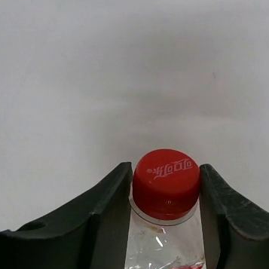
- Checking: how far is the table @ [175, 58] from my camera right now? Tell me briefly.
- It's roughly 6.5 inches from the lens.
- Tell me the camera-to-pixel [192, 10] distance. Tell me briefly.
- It's about 5.8 inches away.
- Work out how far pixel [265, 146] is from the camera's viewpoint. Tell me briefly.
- Looks like 6.4 inches.
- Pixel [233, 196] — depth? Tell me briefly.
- Roughly 3.7 inches from the viewpoint.
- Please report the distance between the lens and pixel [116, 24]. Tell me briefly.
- Around 6.8 inches.
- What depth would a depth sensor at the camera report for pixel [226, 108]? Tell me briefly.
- About 6.5 inches.
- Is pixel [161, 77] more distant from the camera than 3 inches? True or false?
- True.
